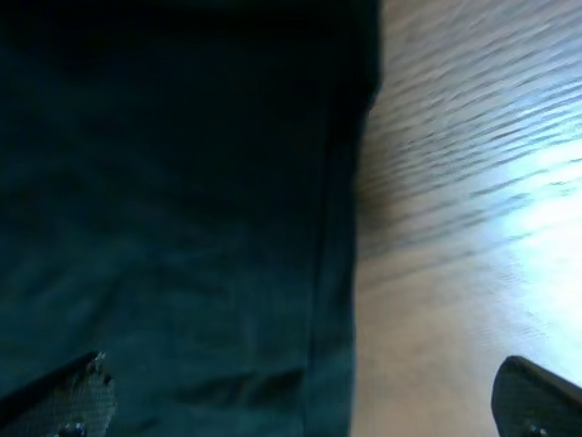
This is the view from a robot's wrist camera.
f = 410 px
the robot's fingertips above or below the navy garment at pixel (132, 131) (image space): Below.
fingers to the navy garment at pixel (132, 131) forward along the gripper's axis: 1.5 inches.
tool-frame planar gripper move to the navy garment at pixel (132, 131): Left 1.8 inches, then up 1.9 inches.
